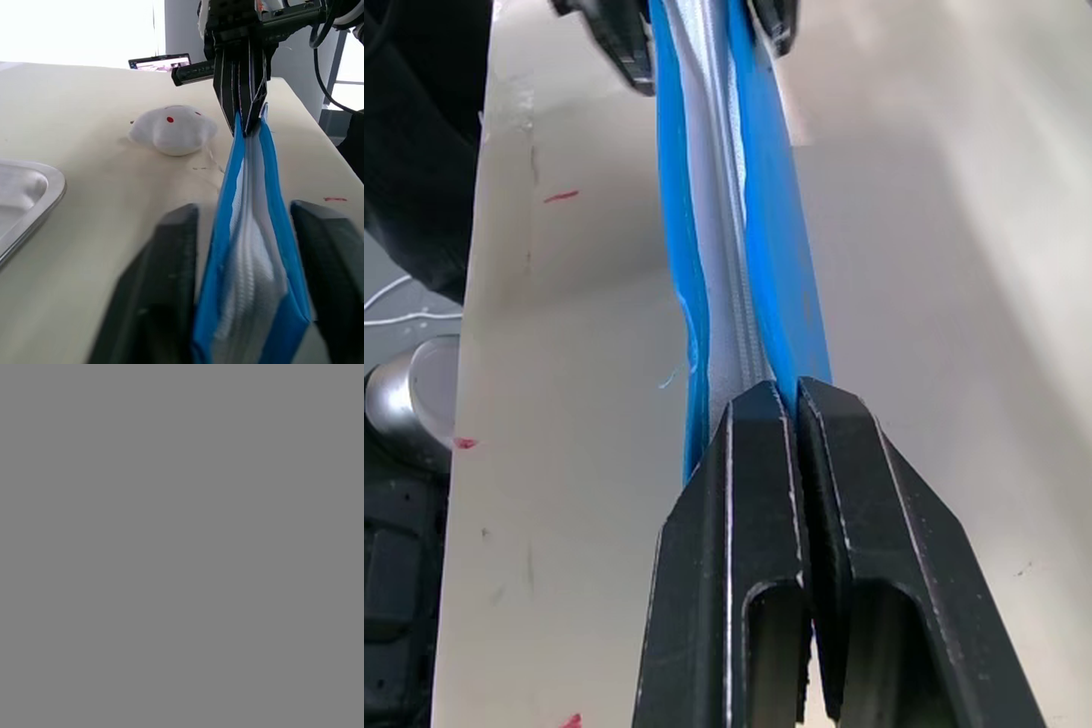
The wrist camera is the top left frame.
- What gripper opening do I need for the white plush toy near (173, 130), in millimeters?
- 52 millimeters
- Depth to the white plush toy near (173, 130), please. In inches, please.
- 11.7 inches
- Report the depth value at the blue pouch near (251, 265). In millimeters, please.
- 79 millimeters
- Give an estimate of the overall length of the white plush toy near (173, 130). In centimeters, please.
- 9.0 centimeters
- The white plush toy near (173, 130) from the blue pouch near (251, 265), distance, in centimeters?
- 23.6 centimeters
